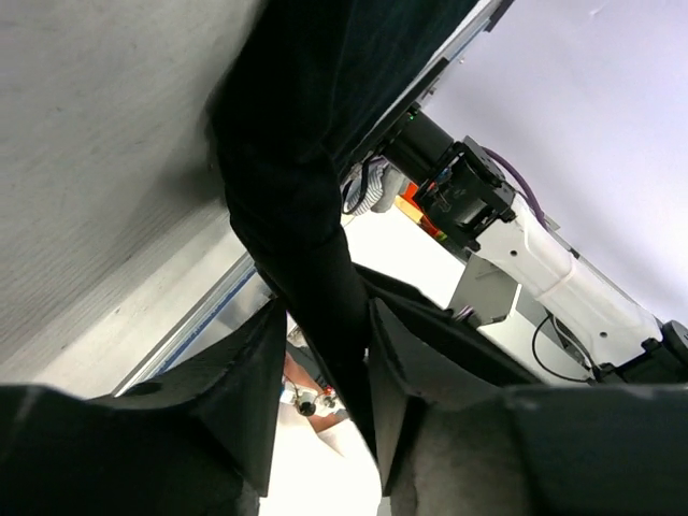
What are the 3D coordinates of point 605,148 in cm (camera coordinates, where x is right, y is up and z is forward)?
(40.6, 17.5, 64.4)

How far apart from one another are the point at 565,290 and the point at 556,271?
2.2cm

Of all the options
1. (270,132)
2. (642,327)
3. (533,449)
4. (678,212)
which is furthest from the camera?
(678,212)

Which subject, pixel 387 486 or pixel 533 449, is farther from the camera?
pixel 387 486

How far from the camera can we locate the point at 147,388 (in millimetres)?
77

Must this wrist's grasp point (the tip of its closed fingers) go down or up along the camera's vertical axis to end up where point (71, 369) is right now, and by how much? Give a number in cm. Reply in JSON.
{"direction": "down", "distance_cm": 2.0}

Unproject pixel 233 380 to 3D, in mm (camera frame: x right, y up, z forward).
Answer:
(-21, -23, 83)

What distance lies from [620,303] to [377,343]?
398mm

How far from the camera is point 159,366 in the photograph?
1.009ft

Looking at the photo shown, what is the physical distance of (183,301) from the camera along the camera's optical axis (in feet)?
0.712

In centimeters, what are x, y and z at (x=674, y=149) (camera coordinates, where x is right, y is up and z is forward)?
(47.1, 16.0, 59.1)

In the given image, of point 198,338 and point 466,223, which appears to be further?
point 466,223

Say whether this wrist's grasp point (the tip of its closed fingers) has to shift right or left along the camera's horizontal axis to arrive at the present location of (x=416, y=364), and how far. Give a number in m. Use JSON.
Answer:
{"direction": "right", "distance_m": 0.021}

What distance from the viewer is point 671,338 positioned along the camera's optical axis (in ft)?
1.315

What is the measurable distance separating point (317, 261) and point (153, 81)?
0.234 ft

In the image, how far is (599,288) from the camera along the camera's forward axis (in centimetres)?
40.9

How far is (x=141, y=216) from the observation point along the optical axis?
0.350 feet

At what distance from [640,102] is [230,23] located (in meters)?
0.682

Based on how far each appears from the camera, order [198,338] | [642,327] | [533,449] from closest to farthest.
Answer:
[533,449], [198,338], [642,327]

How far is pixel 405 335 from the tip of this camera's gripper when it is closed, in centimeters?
4.5

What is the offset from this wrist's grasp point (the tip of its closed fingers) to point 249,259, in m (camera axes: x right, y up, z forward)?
(-0.063, 0.019, 0.163)

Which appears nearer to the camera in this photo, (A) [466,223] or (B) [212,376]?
(B) [212,376]

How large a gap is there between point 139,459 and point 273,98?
78 millimetres

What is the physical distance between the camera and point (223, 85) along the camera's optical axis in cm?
9.5

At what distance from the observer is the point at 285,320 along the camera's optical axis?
0.483ft

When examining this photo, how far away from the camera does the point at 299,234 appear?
0.410ft

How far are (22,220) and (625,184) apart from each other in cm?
78.7
